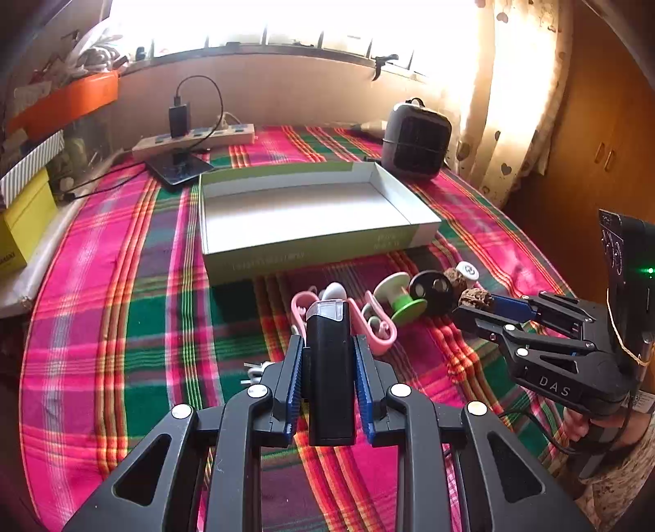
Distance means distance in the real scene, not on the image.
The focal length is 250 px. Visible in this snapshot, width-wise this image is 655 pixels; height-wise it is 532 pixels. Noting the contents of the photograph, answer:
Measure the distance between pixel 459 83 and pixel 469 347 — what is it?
2.078 feet

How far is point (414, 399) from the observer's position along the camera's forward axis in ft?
0.229

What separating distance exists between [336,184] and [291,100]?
38.4 cm

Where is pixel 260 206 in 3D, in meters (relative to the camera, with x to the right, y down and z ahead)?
(-0.077, -0.083, 0.275)

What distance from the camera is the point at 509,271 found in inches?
11.01

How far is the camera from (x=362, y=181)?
13.85 inches

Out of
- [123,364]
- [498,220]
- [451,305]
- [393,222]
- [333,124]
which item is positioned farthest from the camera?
[333,124]

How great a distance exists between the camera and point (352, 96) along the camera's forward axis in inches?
21.83

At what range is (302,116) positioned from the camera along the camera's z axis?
563mm

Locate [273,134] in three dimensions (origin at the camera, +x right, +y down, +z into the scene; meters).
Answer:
(-0.118, -0.315, 0.481)

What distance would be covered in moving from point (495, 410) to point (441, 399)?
0.183 feet

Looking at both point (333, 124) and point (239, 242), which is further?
point (333, 124)

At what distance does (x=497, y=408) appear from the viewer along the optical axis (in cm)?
15.2

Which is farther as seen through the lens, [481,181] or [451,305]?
[481,181]

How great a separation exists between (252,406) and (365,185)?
0.340 m

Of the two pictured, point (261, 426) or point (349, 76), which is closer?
point (261, 426)

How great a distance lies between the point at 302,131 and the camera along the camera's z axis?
527mm

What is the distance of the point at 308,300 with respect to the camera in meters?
0.181

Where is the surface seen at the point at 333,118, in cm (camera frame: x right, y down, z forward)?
(1.7, -43.6, 59.3)

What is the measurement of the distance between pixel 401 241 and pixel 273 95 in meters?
0.527

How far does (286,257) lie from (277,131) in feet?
1.457

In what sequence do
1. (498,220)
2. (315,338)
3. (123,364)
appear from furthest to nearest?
(498,220), (123,364), (315,338)

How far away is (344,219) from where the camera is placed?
0.283 metres
